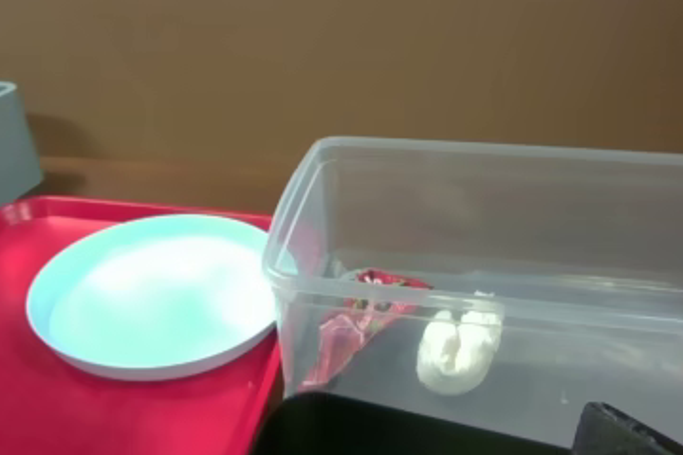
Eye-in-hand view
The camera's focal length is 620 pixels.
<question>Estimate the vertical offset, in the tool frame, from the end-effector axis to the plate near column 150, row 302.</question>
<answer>17.3 cm down</answer>
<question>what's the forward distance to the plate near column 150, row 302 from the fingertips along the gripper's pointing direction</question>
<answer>29.6 cm</answer>
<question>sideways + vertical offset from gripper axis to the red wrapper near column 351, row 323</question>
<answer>3.4 cm to the right / 9.7 cm down</answer>
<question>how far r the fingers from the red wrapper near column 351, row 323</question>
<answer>19.4 cm</answer>
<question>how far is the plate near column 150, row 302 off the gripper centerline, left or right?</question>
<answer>9.1 cm to the left</answer>
